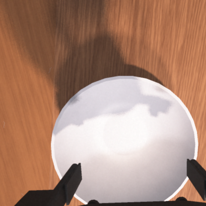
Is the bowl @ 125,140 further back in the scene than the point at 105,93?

yes

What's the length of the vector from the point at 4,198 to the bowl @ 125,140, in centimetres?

21 cm

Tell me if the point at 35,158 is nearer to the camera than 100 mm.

no

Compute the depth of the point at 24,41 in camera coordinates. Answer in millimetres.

200 mm

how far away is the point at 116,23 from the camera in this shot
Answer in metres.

0.17 m

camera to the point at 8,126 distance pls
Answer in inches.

9 in

